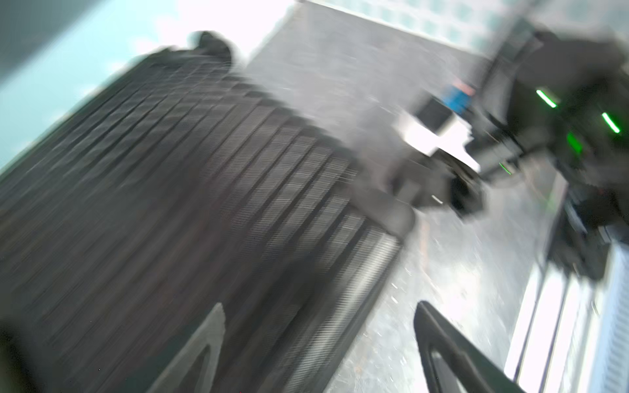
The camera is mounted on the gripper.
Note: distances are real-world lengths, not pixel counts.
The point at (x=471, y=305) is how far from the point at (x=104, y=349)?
433 millimeters.
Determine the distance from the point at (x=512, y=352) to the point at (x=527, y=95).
322 millimeters.
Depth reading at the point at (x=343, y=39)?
554 millimeters.
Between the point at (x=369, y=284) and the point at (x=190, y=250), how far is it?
153 millimeters.
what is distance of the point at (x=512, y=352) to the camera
308 millimeters.
